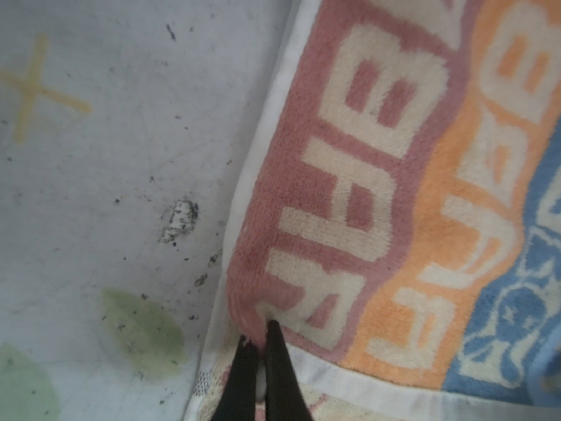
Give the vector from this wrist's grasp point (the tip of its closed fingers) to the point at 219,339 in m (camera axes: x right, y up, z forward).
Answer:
(-0.017, -0.002, 0.004)

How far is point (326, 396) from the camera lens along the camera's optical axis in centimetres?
11.6

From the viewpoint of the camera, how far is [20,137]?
68mm

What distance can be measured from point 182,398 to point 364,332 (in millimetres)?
84

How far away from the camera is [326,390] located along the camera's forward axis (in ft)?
0.376

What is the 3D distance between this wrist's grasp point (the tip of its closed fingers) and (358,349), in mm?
48

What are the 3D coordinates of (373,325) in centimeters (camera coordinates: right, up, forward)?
(4.1, -4.7, 11.0)

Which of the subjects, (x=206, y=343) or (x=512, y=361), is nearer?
(x=206, y=343)

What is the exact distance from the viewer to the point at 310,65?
8.4 centimetres

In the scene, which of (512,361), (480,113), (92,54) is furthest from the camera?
(512,361)

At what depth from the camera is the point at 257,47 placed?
0.082 m

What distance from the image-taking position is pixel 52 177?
0.072 metres

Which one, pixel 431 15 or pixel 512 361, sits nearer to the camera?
pixel 431 15

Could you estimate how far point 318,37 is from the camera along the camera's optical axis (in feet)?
0.269

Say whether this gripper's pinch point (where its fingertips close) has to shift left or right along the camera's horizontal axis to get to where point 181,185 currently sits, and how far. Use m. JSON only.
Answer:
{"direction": "left", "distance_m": 0.028}

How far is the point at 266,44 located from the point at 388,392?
0.501 feet

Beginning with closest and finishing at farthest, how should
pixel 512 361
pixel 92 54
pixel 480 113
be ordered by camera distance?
pixel 92 54, pixel 480 113, pixel 512 361

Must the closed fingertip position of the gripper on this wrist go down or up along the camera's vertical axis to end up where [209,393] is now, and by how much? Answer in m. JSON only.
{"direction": "down", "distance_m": 0.026}

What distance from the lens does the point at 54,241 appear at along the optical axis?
0.249 ft

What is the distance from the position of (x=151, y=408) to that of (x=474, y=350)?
0.150 m

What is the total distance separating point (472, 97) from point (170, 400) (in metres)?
0.166

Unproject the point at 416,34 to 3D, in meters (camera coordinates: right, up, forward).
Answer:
(0.047, 0.058, 0.085)

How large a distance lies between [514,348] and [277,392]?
0.138 meters

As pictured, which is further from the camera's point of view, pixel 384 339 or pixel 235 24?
pixel 384 339

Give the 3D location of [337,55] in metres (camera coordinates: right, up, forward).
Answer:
(0.020, 0.051, 0.084)

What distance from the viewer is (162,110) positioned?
0.255ft
